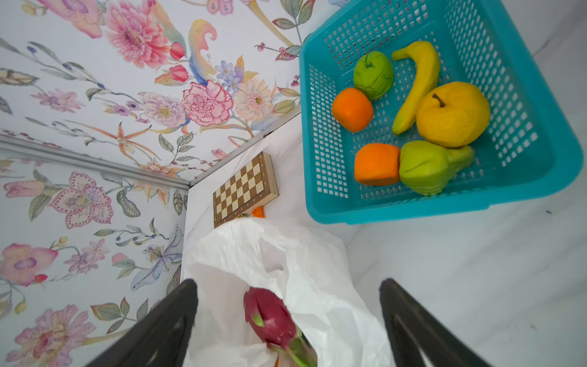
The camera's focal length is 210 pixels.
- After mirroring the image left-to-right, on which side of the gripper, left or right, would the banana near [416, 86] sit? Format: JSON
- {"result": "left"}
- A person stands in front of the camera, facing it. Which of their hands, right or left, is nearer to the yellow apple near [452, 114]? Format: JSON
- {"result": "left"}
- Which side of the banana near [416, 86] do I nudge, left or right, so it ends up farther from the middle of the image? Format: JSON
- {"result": "left"}
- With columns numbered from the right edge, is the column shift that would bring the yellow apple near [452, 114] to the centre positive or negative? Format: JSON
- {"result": "positive"}
